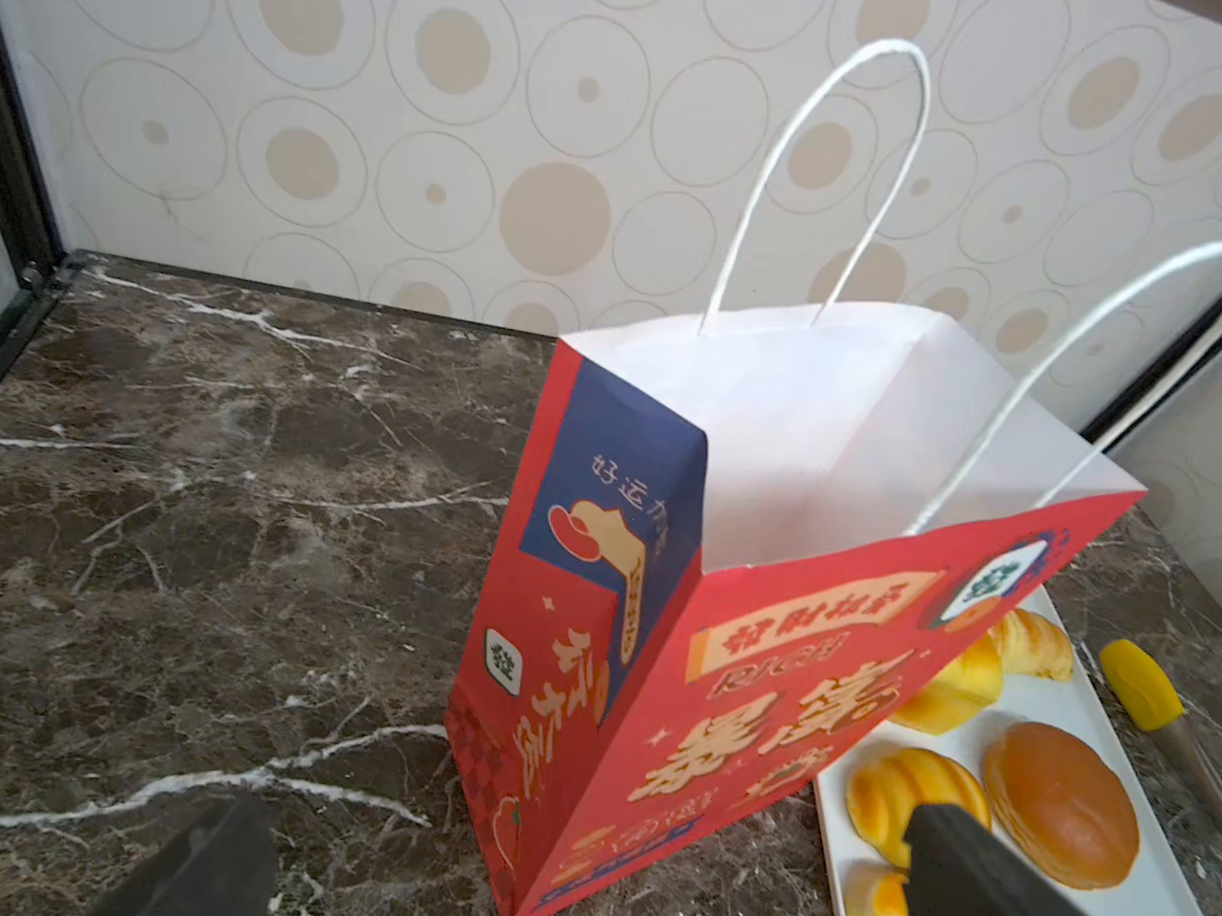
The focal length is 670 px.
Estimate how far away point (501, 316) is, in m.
0.69
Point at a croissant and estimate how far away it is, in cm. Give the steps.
Pixel: (914, 775)
Opposite edges: (857, 830), (971, 774)
Apparent size = sqrt((971 - 857)**2 + (830 - 774)**2) = 127 px
Physical size ~ 7.7 cm
Distance from the camera = focal length * physical size / apparent size = 670 * 7.7 / 127 = 40.6 cm
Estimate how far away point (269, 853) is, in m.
0.10
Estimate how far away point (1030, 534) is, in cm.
23.7
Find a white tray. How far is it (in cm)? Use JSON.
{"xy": [1146, 912], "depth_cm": 43.8}
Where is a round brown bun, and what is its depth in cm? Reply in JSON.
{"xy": [1060, 805], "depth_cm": 42.4}
